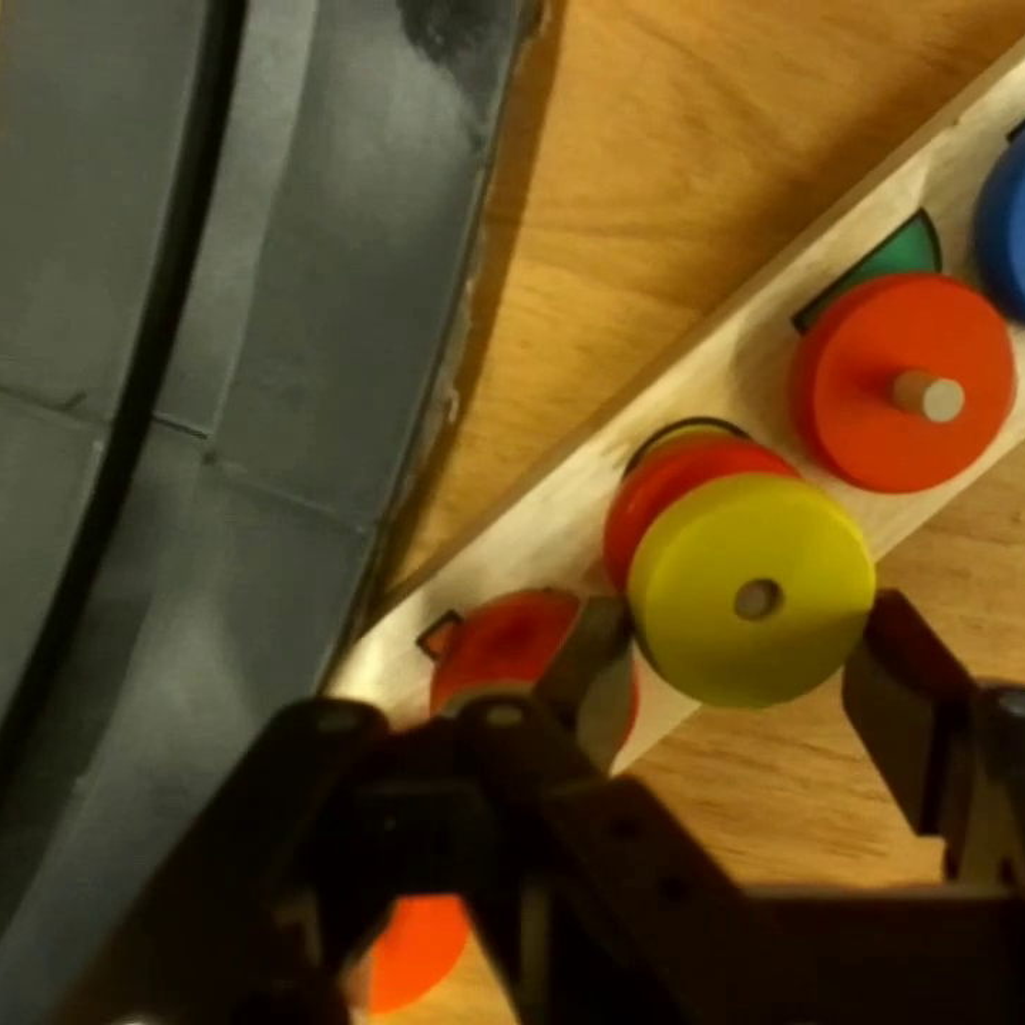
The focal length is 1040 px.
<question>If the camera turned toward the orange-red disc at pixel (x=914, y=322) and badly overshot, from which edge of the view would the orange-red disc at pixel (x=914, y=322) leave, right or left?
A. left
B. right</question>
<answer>A. left</answer>
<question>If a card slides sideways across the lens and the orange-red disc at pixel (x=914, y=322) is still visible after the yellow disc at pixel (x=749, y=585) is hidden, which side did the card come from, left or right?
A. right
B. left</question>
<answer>B. left</answer>
